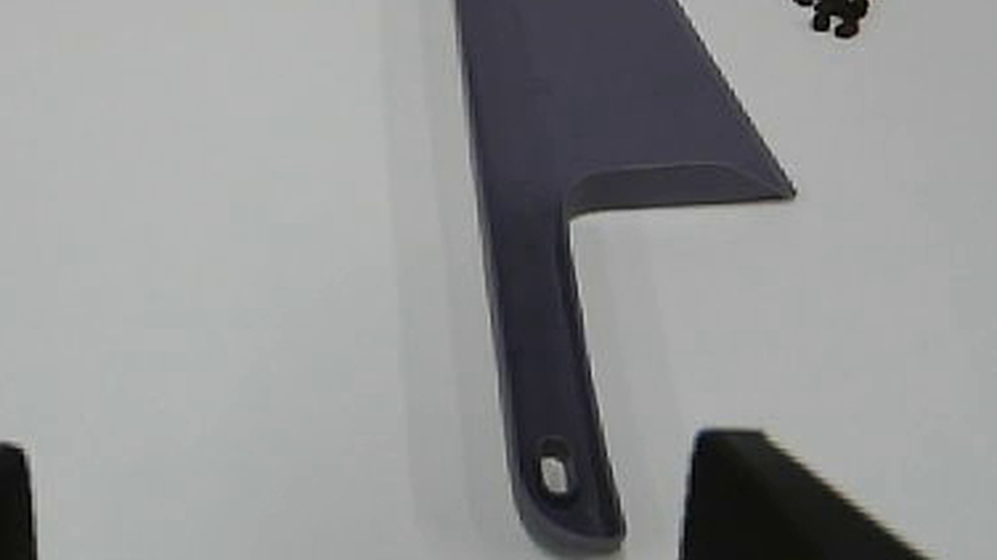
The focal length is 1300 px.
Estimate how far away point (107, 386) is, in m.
0.380
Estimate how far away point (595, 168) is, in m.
0.419
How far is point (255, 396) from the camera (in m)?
0.376
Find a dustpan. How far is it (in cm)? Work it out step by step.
Pixel: (600, 110)
Edge pixels: (478, 214), (786, 176)
Size in the image = √((786 - 478)² + (214 - 176)²) = 310 px
Physical size ≈ 9.8 cm
Distance from the camera = focal length × physical size / size in the image = 1300 × 9.8 / 310 = 41.1 cm
